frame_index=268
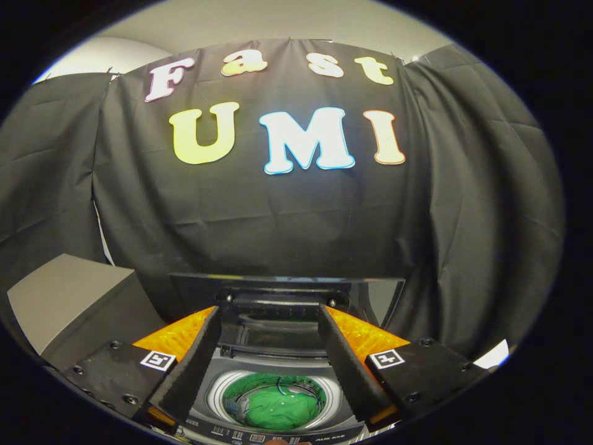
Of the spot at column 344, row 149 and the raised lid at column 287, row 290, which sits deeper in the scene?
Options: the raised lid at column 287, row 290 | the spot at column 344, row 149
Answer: the spot at column 344, row 149
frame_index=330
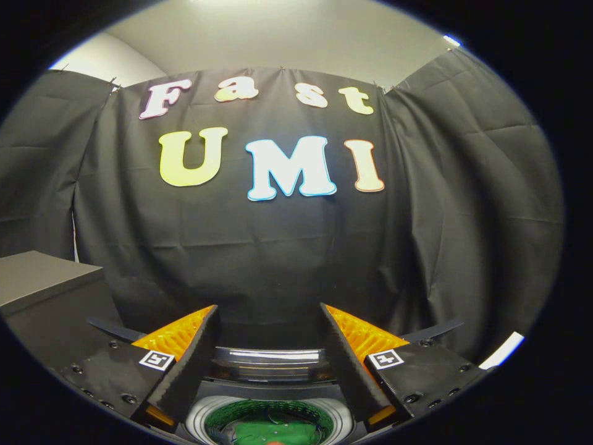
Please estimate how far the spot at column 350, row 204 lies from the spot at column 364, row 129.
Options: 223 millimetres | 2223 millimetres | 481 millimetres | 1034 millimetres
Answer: 481 millimetres
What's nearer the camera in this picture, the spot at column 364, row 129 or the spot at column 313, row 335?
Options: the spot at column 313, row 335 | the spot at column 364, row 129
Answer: the spot at column 313, row 335
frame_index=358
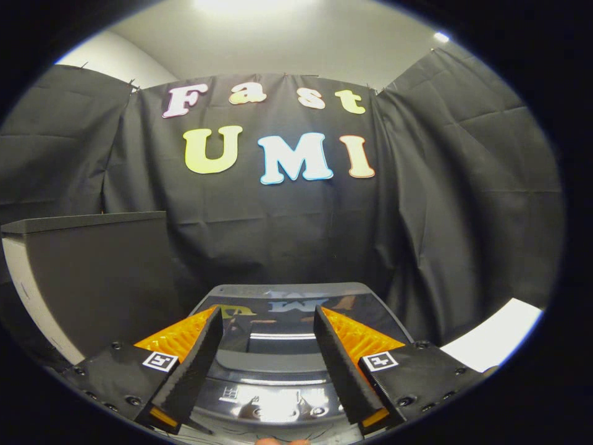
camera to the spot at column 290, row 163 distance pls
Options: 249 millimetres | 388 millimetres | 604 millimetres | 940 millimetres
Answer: 940 millimetres
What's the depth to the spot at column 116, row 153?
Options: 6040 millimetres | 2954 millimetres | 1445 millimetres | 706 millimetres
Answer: 706 millimetres
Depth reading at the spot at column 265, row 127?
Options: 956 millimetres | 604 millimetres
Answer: 956 millimetres
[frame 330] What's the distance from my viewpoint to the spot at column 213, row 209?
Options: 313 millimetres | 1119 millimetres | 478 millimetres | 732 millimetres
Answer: 732 millimetres
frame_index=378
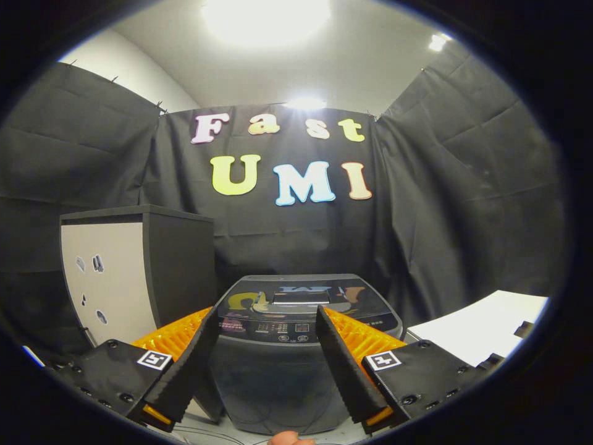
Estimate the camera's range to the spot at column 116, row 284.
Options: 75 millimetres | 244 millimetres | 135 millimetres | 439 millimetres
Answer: 244 millimetres
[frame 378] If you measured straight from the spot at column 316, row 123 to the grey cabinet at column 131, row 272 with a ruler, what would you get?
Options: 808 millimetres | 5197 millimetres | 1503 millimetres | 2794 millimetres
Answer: 1503 millimetres
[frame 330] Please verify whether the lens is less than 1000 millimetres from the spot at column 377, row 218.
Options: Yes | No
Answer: Yes
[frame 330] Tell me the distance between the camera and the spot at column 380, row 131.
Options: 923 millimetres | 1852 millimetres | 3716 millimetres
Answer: 923 millimetres
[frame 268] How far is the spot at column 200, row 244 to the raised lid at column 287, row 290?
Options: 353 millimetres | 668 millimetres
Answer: 668 millimetres
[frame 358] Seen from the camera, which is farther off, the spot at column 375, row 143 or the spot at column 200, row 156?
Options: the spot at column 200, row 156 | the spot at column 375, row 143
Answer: the spot at column 375, row 143
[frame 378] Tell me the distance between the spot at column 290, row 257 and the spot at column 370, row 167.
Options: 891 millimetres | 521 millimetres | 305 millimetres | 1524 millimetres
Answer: 891 millimetres
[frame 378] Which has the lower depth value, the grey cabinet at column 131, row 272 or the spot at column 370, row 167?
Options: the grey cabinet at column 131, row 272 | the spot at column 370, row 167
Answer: the grey cabinet at column 131, row 272
